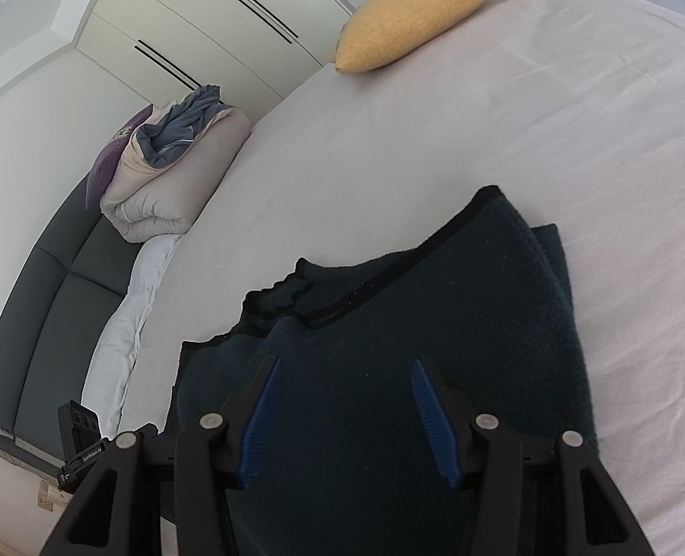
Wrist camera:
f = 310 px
> Give an estimate of the distance between the surface at x=570, y=226 and the surface at x=532, y=424. Use millimetres. Tell me briefly.
About 110 mm.
> Checking: how far is the surface at x=95, y=205 from the surface at x=427, y=292 in millimetres? Tell me briefly.
Straight line: 1543 mm.
> distance camera the surface at x=173, y=463
Use millimetres. Tell me briefly.
The depth is 62 mm.
> Checking: how far is the surface at x=477, y=521 from my camera right now in millimetres? Tell me briefly.
43 mm.
> What is the depth value of the surface at x=498, y=352 in millimetres? Tell me briefly.
Roughly 132 mm from the viewpoint.
> What's the range from the camera to the surface at x=427, y=292 in millimetres? Tell me briefly.
Maybe 180 mm.
> Give me the range from the camera to the surface at x=532, y=424. Use millimetres. Tell me briefly.
I'd estimate 104 mm.
